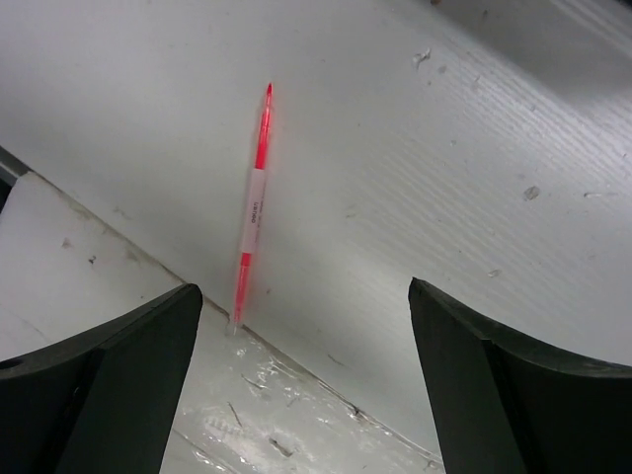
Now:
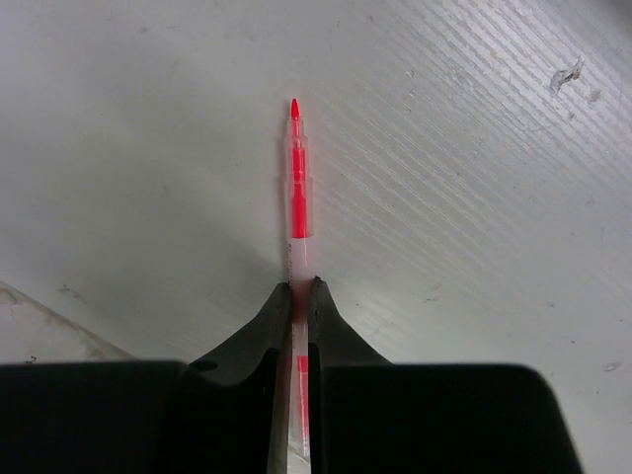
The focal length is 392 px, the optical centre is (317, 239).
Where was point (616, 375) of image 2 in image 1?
[500, 281]
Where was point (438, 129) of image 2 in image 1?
[344, 96]
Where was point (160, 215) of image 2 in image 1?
[175, 158]
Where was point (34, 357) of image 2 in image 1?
[94, 257]
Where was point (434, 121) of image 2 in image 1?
[340, 91]
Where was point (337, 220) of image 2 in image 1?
[283, 158]
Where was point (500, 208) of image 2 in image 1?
[390, 148]
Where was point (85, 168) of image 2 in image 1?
[134, 129]
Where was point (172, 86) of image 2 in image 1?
[185, 77]
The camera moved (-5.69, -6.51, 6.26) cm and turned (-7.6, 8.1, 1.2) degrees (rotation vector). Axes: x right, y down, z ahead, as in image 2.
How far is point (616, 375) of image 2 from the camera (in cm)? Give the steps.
Match in image 1: (500, 281)
Lens distortion: small
With the camera's turn undone = (500, 281) rotated by (7.6, -8.1, -1.2) degrees = (436, 225)
Parallax in x = 436 − 616 = -180 px
Pixels from centre = 436 − 317 = 119 px
Depth = (focal length × move right − pixels from centre × move ahead) / parallax = (392 × (-5.69) − 119 × 6.26) / (-180) = (-2230.48 − 744.94) / (-180) = -2975.42 / (-180) = 16.5 cm
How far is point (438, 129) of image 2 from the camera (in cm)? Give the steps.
Match in image 1: (344, 96)
Lens distortion: small
With the camera's turn undone = (344, 96) rotated by (7.6, -8.1, -1.2) degrees = (285, 34)
Parallax in x = 285 − 438 = -153 px
Pixels from centre = 285 − 317 = -32 px
Depth = (focal length × move right − pixels from centre × move ahead) / parallax = (392 × (-5.69) − (-32) × 6.26) / (-153) = (-2230.48 − (-200.32)) / (-153) = -2030.16 / (-153) = 13.3 cm
